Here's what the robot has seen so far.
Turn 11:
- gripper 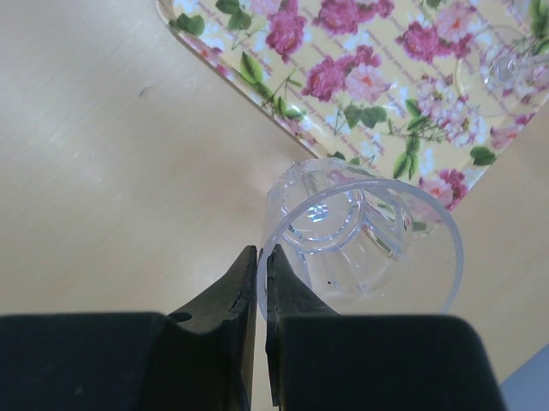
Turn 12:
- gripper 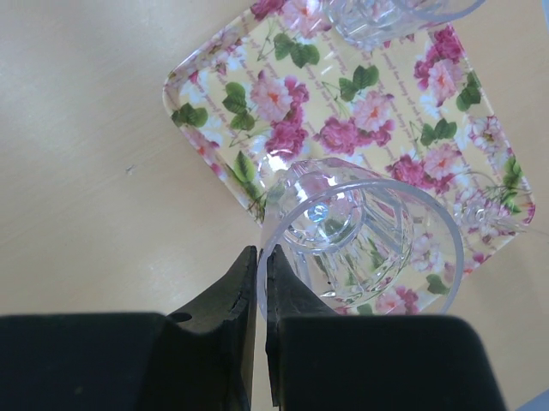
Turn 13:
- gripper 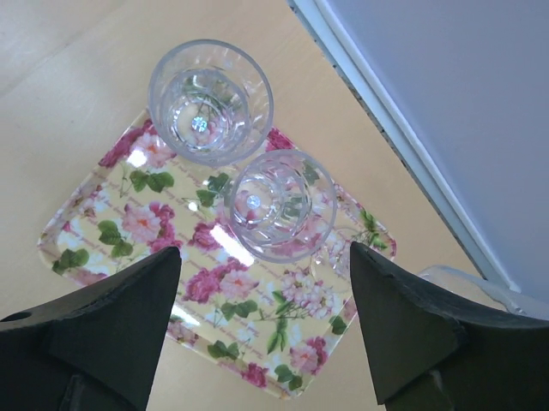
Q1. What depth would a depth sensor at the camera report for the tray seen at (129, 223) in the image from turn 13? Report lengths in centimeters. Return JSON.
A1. {"result_cm": 29.7}

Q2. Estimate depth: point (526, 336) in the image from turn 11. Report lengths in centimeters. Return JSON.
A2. {"result_cm": 35.8}

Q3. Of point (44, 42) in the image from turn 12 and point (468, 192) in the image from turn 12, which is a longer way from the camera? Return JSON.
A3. {"result": "point (468, 192) in the image from turn 12"}

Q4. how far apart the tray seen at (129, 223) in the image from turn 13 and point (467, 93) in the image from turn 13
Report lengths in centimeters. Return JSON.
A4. {"result_cm": 32.6}

